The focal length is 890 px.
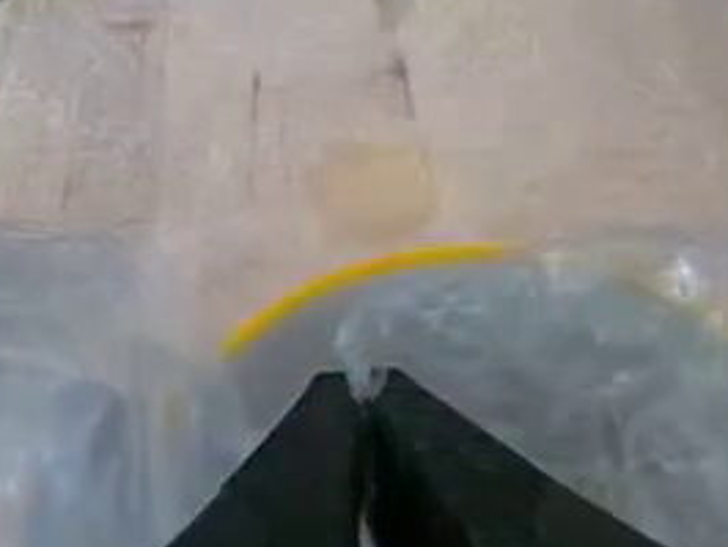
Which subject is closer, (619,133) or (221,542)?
(221,542)

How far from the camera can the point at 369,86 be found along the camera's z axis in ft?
1.036

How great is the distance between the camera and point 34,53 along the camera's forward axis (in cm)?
35.4

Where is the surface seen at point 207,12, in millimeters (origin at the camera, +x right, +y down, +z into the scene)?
(-64, -106, 357)

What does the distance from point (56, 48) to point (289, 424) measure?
313 mm

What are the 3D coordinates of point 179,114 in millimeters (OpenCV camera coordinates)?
(-67, -58, 319)

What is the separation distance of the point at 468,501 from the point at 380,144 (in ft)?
0.761

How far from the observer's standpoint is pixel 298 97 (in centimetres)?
31.6

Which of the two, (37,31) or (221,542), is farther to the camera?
(37,31)

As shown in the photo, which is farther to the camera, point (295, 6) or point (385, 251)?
point (295, 6)

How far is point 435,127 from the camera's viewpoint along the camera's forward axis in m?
0.298

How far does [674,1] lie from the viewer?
0.325 m

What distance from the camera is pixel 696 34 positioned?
311mm

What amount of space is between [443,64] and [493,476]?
259 millimetres

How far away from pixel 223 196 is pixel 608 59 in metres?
0.138

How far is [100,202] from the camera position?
0.293 metres

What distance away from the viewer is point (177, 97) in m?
0.325

